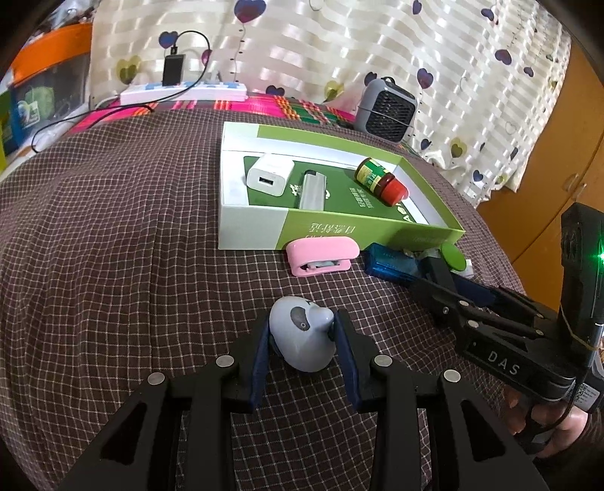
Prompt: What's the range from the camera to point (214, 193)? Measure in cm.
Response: Approximately 17.5 cm.

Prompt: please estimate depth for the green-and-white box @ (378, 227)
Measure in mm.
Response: About 160 mm from the camera.

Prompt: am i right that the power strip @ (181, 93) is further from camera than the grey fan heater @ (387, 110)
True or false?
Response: False.

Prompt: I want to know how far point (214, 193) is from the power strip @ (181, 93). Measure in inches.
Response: 12.5 in

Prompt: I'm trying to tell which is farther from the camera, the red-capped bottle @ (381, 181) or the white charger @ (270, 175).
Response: The red-capped bottle is more distant.

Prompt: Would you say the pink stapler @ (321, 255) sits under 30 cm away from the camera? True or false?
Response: True.

